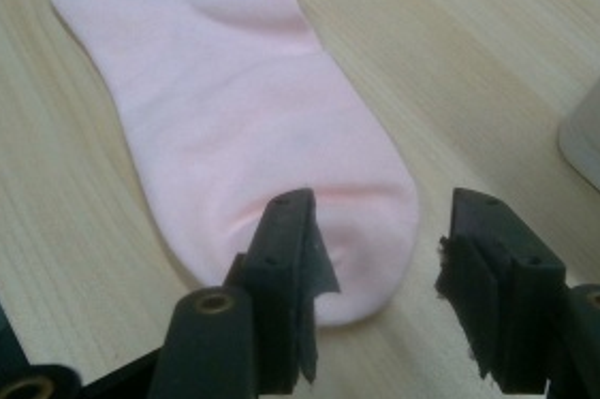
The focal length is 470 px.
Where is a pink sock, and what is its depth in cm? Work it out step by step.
Location: (250, 124)
Edges: (139, 169), (341, 73)
Span in pixels = sqrt((341 - 139)^2 + (169 - 73)^2) = 224 px
Physical span: about 8.1 cm
Distance = focal length * physical span / span in pixels = 470 * 8.1 / 224 = 17.0 cm
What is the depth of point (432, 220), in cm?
15.4
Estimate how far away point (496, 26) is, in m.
0.19
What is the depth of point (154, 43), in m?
0.18
